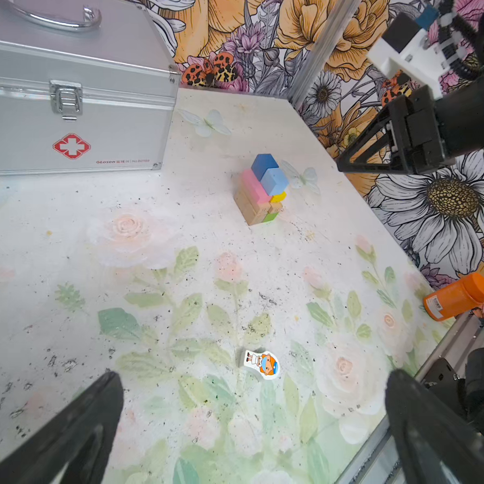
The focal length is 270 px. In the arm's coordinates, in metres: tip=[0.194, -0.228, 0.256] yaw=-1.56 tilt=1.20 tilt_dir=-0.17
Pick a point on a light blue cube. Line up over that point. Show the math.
Light blue cube: at (275, 182)
Where the gripper would land: (148, 448)
Gap right in the image ≈ 0.106 m
Gap up in the image ≈ 0.315 m
Image right, in the arm's axes = (cos(yaw), sin(yaw)) = (cos(-1.56), sin(-1.56)) = (0.011, -1.000)
Image up, in the arm's axes = (-sin(yaw), cos(yaw)) = (1.000, 0.011)
Move = gap right × image right + gap up × image up = 0.106 × (0.011, -1.000) + 0.315 × (1.000, 0.011) = (0.316, -0.103) m
Target = tip + move = (0.194, -0.228) + (0.316, -0.103) = (0.510, -0.331) m
Length of the move = √(0.316² + (-0.103)²) = 0.332 m
Lined up before moving (within 0.02 m)? 0.332 ≥ 0.02, so no
